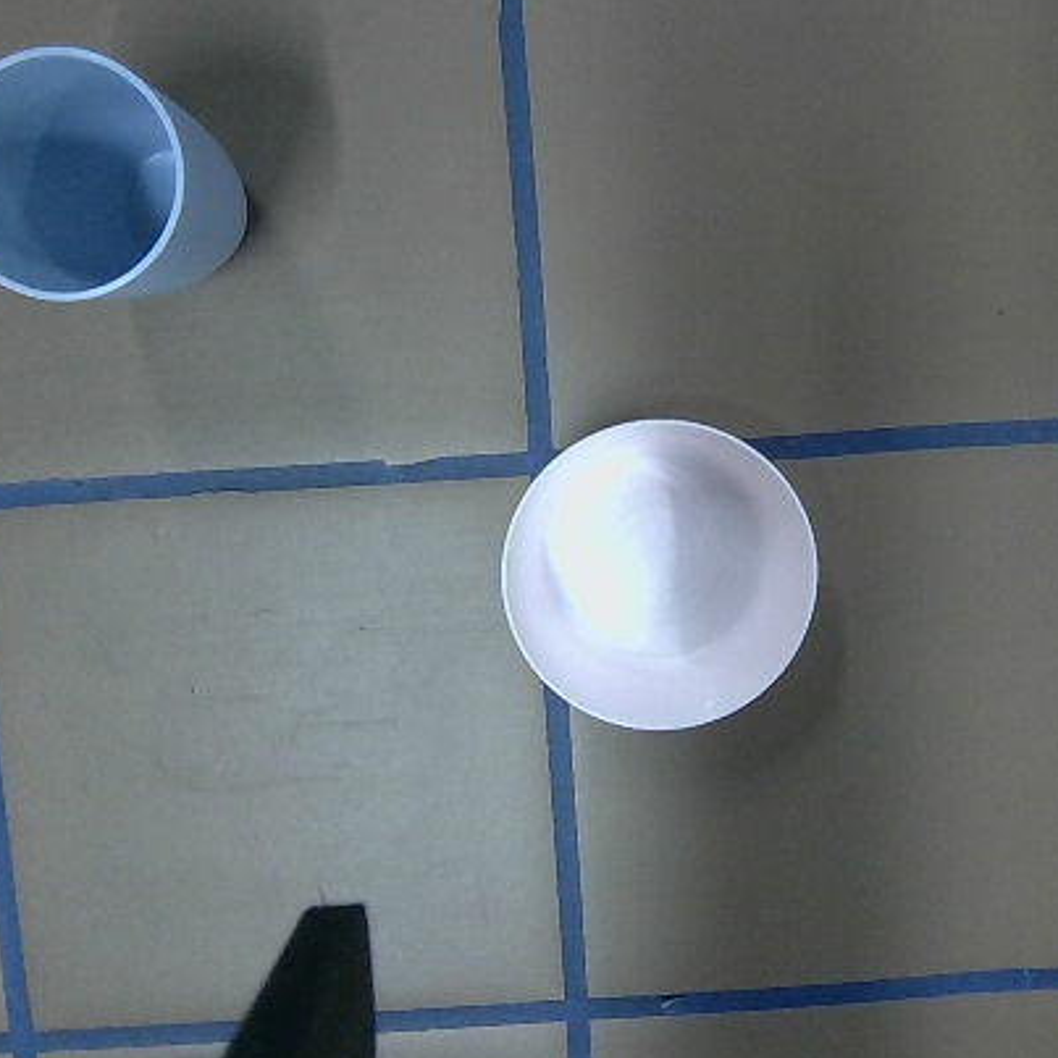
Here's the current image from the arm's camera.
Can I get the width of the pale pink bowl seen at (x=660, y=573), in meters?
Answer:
roughly 0.119 m
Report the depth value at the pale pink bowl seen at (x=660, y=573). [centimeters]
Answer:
I'd estimate 49.8 cm.
